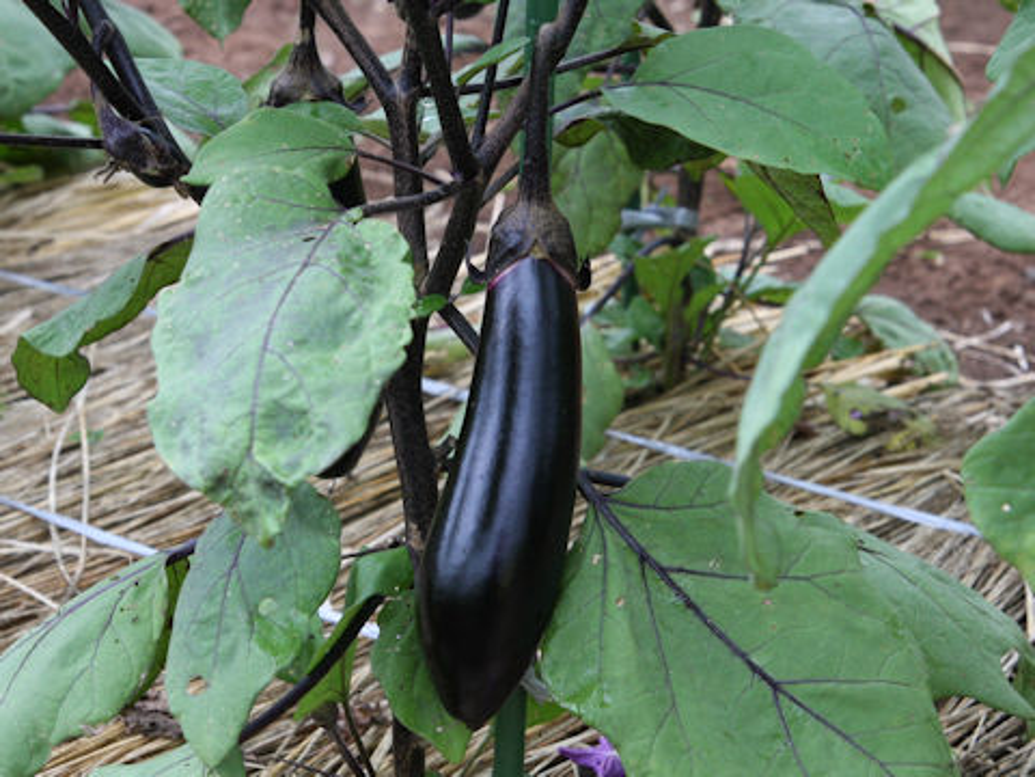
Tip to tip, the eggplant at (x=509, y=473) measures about 20 cm.
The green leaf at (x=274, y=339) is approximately 8 cm in width.
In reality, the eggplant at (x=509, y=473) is 5 cm wide.
